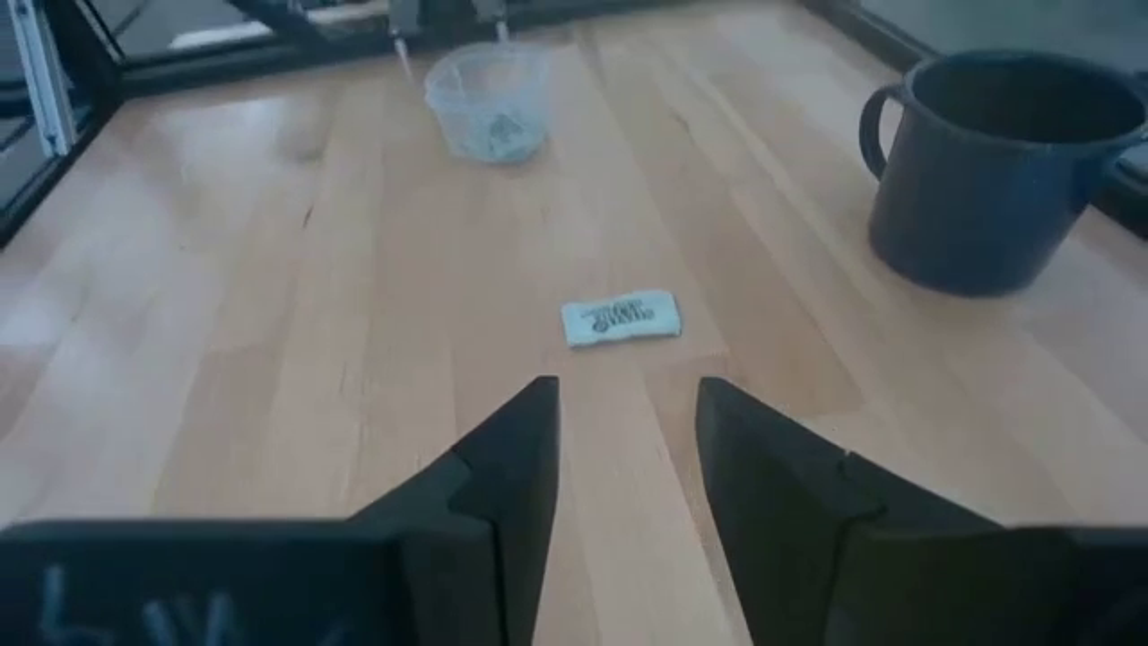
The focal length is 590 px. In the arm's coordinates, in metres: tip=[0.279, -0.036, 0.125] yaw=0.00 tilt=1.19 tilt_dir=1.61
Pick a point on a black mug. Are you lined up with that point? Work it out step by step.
Black mug: pixel (1023, 122)
Going straight down, the gripper lands: below the picture
Offset right in the picture ≈ 0.227 m
Offset up in the picture ≈ 0.235 m
Picture right, in the arm's axes = (cos(yaw), sin(yaw)) = (cos(0.00), sin(0.00)) = (1.000, 0.000)
Picture up, in the arm's axes = (-sin(yaw), cos(yaw)) = (0.000, 1.000)
Move = offset right × picture right + offset up × picture up = 0.227 × (1.000, 0.000) + 0.235 × (0.000, 1.000) = (0.227, 0.235) m
Goal = tip + move = (0.279, -0.036) + (0.227, 0.235) = (0.506, 0.199) m
Distance to move = √(0.227² + 0.235²) = 0.327 m
Lined up (within 0.02 m)? 0.327 ≥ 0.02, so no
